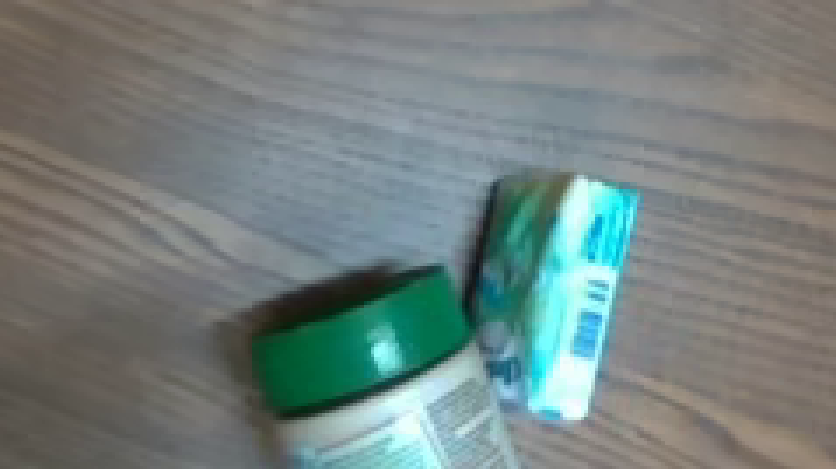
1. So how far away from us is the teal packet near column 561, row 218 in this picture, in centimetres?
35.5cm.
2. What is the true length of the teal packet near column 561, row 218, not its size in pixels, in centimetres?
7.3cm.
